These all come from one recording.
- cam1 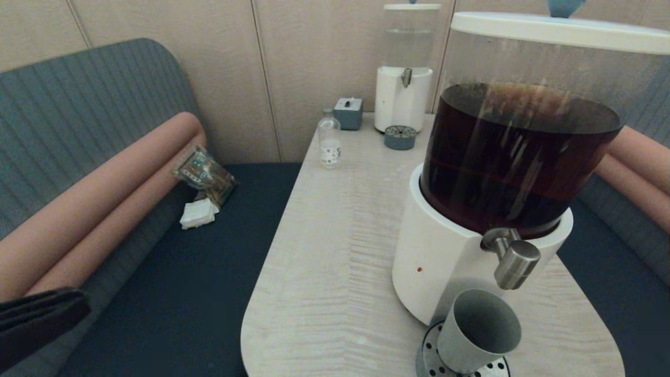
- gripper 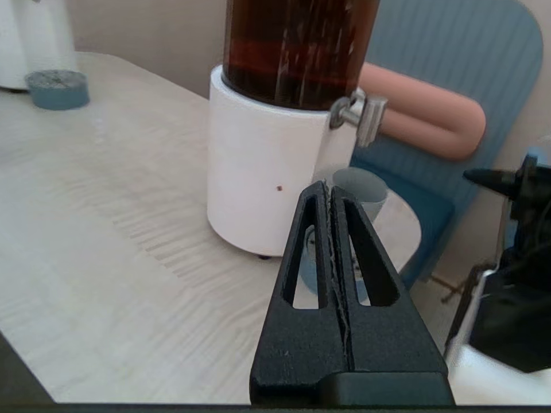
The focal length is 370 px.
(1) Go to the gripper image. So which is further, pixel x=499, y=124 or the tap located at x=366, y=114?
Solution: pixel x=499, y=124
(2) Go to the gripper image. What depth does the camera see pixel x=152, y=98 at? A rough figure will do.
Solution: 1.02 meters
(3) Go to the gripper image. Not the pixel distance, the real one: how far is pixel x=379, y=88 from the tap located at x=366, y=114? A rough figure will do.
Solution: 0.94 meters
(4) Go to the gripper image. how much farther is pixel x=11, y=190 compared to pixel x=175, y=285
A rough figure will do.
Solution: 0.12 meters
